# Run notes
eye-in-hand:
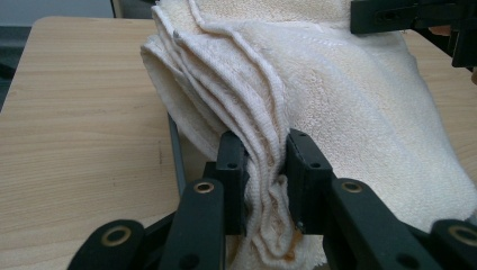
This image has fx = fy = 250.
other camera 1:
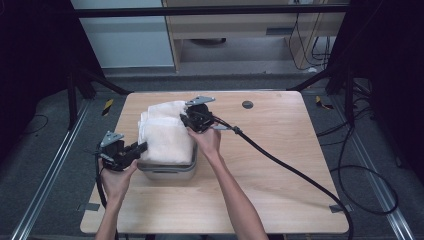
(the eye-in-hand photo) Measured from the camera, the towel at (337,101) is 128 mm away.
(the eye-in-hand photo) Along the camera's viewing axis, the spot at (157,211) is 215 mm out.
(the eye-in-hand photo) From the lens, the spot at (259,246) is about 91 mm away.
